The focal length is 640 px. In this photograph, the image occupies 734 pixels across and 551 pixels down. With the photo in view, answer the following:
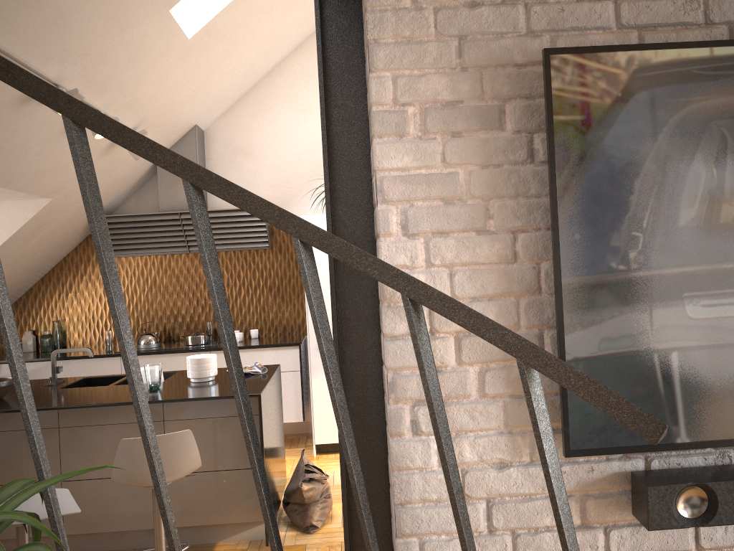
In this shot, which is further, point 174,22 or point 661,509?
point 174,22

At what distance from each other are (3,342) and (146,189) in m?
5.12

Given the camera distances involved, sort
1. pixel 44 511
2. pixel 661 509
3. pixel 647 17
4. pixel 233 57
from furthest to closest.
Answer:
pixel 233 57 → pixel 44 511 → pixel 647 17 → pixel 661 509

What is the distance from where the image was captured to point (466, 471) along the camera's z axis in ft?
4.46

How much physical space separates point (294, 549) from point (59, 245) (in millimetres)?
3580

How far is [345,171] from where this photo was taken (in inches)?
60.2

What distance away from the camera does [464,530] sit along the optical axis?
124 centimetres

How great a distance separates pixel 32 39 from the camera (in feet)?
10.2

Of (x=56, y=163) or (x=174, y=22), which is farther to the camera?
(x=56, y=163)

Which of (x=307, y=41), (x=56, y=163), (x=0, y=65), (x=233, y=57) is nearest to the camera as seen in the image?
(x=0, y=65)

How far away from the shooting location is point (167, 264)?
6.03 metres

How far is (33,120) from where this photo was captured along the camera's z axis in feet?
12.2

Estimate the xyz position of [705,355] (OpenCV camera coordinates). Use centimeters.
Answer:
(70, 22, 131)

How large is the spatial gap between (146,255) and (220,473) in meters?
2.92

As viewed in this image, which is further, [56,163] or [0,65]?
[56,163]

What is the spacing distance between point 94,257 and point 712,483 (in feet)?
18.9

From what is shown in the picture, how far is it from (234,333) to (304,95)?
200 inches

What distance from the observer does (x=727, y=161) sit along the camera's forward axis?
1307mm

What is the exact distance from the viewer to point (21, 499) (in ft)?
3.44

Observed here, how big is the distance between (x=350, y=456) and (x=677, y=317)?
2.38ft

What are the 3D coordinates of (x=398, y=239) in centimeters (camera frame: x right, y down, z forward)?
(7, -2, 137)

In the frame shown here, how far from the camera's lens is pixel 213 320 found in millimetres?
6030

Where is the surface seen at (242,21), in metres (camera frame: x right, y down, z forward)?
(-0.93, -1.70, 4.75)
